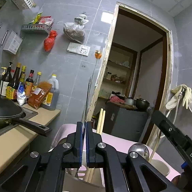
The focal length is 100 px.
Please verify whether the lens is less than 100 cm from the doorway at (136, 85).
Nope
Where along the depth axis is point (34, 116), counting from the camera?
Around 46.6 cm
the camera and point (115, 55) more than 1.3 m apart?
Yep
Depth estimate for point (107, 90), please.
Around 218.7 cm
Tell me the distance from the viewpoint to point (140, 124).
Around 128.8 cm
